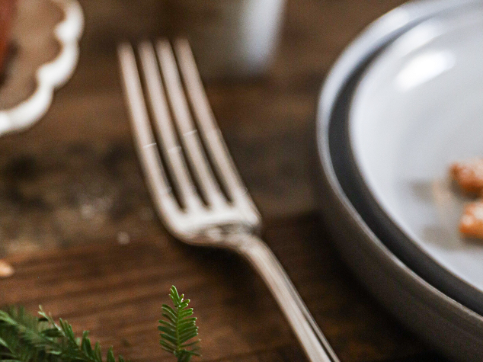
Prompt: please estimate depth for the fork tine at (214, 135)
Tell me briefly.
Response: Roughly 30.2 cm from the viewpoint.

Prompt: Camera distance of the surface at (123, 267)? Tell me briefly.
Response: Depth: 27.2 cm.

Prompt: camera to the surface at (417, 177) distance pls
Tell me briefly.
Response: Around 29.6 cm.

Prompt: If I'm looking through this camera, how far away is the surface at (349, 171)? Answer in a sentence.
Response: The camera is 27.6 cm from the surface at (349, 171).

